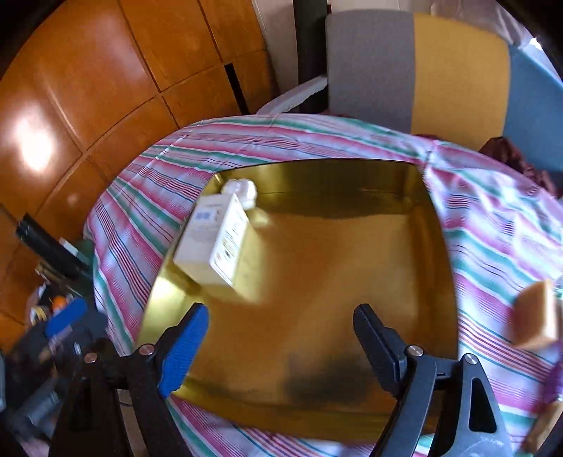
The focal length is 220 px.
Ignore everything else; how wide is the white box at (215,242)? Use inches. 2.7 in
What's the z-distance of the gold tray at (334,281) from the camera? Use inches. 8.4 in
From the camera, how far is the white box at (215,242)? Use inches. 8.2 in
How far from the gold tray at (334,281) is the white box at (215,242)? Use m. 0.126 m
